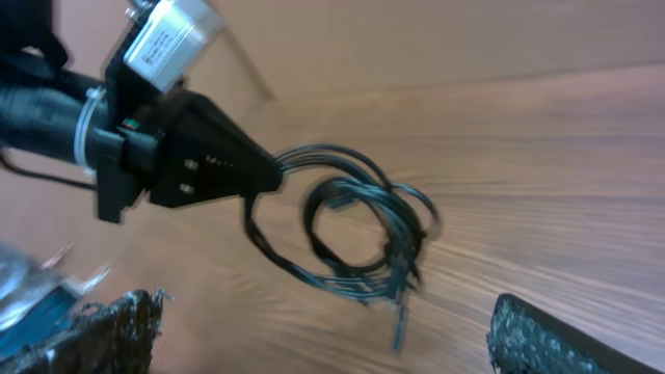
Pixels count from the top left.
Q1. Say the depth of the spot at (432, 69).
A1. about 70.7 cm

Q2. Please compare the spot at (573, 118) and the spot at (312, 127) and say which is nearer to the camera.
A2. the spot at (573, 118)

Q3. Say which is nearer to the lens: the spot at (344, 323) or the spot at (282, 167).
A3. the spot at (282, 167)

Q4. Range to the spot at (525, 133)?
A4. about 51.6 cm

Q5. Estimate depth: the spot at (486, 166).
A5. about 50.6 cm

